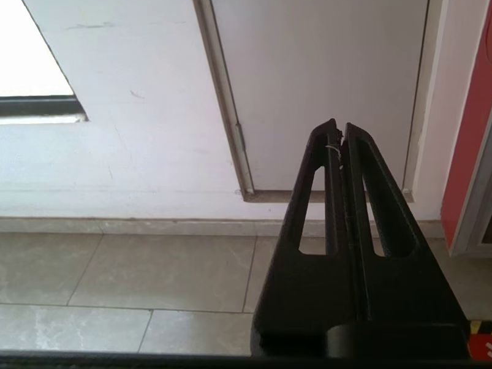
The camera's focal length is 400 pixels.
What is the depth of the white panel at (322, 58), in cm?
101.7
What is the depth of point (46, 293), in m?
1.354
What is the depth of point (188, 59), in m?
1.007
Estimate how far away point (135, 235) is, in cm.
149.8
